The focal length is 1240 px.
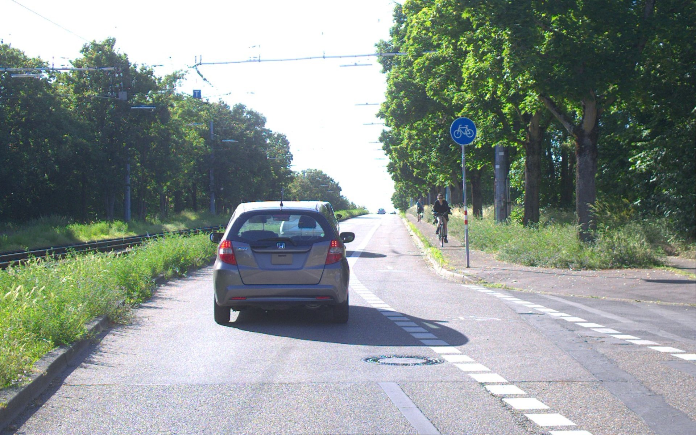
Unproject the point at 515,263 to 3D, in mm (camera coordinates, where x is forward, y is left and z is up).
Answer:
(26916, -3685, -1086)

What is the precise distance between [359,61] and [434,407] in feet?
168

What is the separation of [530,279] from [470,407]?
14670 millimetres

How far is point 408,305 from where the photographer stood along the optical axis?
1783cm

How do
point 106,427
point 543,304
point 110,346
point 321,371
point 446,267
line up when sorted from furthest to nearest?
point 446,267 → point 543,304 → point 110,346 → point 321,371 → point 106,427

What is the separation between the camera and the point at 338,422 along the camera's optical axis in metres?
8.42

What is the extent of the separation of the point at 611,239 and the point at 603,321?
10859 millimetres

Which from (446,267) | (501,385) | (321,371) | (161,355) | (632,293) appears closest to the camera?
(501,385)

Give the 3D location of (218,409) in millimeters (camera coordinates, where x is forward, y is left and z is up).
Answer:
(9134, 938, -1436)

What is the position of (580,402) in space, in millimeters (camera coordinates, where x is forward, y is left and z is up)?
(9393, -1778, -1422)

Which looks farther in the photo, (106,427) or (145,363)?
(145,363)

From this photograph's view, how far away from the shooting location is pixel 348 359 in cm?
1175

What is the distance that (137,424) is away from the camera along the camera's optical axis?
27.7 ft

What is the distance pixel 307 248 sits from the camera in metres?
14.2

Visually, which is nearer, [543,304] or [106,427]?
[106,427]

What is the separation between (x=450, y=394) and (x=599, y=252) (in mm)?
17235

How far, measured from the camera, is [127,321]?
1511 cm

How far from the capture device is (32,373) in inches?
381

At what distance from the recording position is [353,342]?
1319cm

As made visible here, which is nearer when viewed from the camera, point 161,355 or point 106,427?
point 106,427

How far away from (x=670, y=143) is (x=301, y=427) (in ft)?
90.7

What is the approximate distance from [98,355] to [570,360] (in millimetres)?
4552

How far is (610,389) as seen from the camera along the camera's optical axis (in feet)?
32.7
